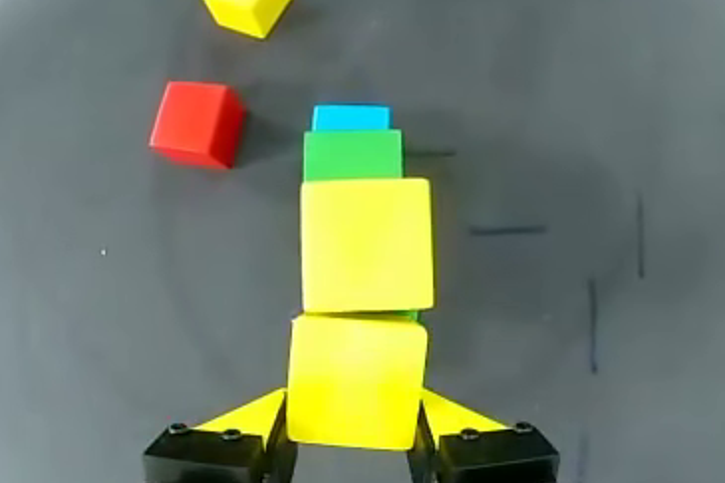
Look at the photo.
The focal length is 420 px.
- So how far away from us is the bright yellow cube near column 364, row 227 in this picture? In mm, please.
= 95
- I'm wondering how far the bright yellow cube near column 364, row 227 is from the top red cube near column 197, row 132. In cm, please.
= 10.2
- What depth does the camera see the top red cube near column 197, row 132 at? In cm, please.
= 15.7
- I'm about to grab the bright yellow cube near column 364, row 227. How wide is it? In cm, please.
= 2.9
